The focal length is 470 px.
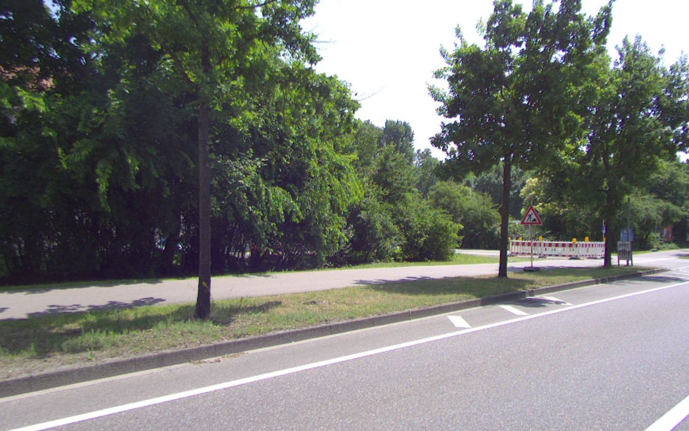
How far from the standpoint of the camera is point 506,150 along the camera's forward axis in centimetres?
1351

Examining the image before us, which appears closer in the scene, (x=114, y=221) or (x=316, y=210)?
(x=114, y=221)

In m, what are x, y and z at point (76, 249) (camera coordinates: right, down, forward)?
(-8.01, 0.98, 13.54)

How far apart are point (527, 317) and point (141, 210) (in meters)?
11.8

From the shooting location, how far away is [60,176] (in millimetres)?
10636

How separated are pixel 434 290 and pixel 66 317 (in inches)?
303

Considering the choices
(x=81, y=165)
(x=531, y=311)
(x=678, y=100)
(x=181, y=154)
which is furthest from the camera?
(x=678, y=100)

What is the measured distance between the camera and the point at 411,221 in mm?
25192

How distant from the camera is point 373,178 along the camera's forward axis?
25.6 meters

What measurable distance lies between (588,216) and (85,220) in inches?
1728

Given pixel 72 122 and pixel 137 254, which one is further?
pixel 137 254

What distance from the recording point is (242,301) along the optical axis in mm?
8718

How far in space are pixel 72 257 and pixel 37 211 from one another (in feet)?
6.43

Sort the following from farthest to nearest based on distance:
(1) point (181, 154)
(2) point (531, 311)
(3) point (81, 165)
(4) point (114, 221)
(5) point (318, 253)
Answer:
(5) point (318, 253)
(4) point (114, 221)
(1) point (181, 154)
(3) point (81, 165)
(2) point (531, 311)

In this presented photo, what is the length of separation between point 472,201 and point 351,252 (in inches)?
1168

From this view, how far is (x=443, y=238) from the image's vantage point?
26.7 metres

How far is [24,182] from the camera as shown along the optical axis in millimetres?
10383

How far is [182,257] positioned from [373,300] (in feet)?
38.7

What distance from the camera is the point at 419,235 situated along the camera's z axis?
2503 centimetres

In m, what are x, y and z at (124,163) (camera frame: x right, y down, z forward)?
(-5.19, -1.18, 10.83)

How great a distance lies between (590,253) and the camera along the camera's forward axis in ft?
106

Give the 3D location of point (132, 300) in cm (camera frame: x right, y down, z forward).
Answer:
(-383, 148, 824)

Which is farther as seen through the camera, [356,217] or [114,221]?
[356,217]
